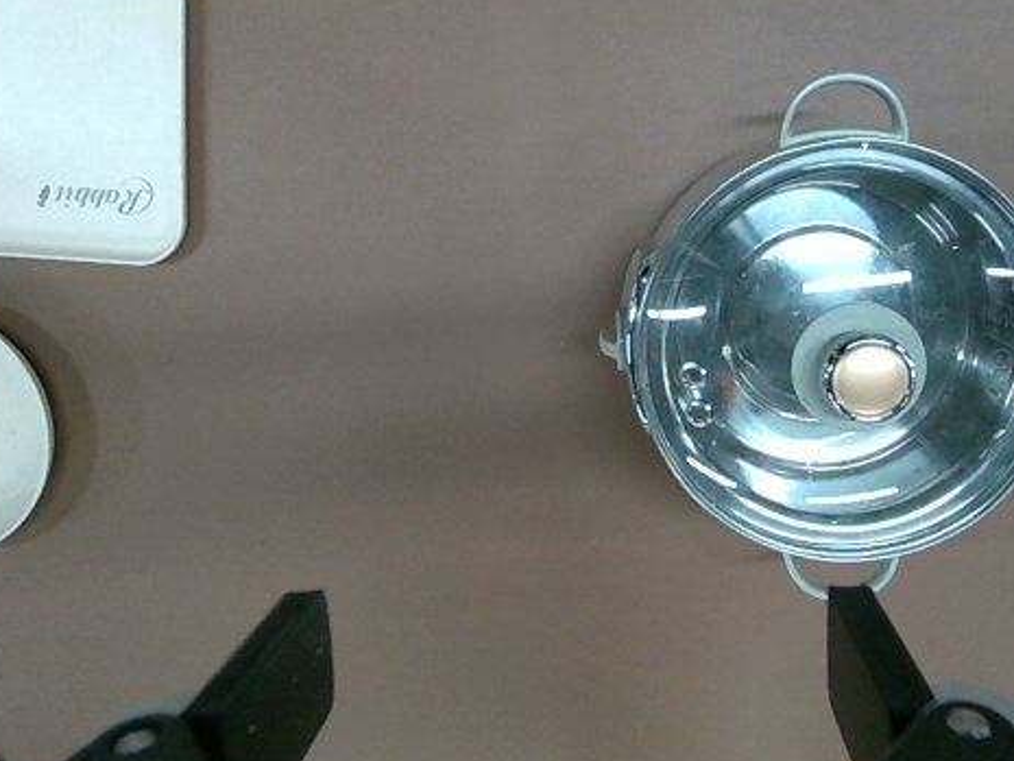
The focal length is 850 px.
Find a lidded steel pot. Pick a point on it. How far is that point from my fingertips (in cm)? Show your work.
Where the fingertips would meet: at (580, 602), depth: about 16.4 cm
Lidded steel pot: at (849, 369), depth: about 42.3 cm
Ahead = object depth - fingertip depth = 42.3 - 16.4 = 25.9 cm
Right of the fingertips: about 11.8 cm
Down from the fingertips: about -2.3 cm
Distance = sqrt(ahead^2 + right^2 + down^2) = sqrt(25.9^2 + 11.8^2 + (-2.3)^2) = 28.6 cm
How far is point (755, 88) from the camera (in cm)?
58.0
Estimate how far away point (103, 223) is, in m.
0.61
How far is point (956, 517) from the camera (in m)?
0.48
